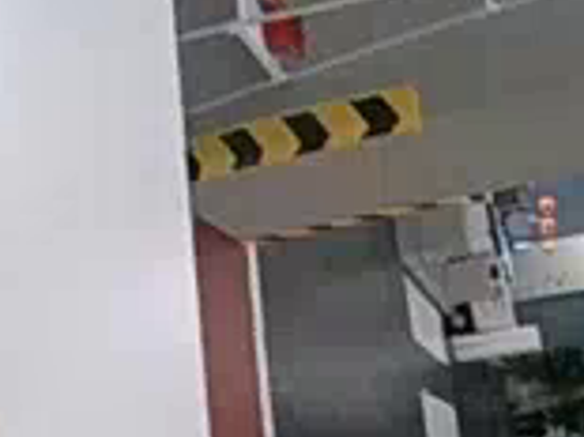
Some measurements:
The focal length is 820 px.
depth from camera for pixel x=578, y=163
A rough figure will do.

Maybe 267 cm.

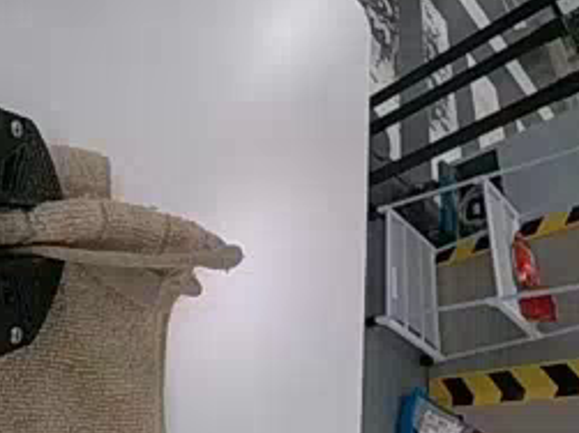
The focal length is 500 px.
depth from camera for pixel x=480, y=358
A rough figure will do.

Maybe 201 cm.

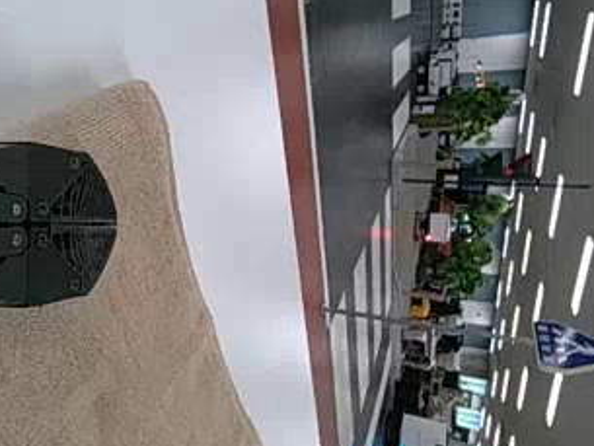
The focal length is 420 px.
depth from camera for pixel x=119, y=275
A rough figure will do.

Maybe 26 cm.

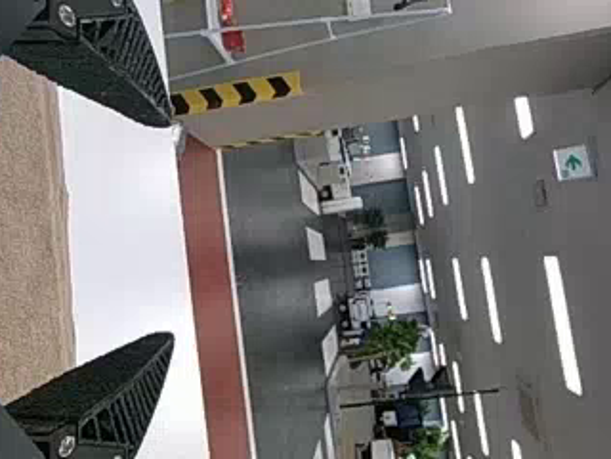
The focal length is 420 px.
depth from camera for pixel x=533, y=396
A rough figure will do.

Maybe 476 cm.

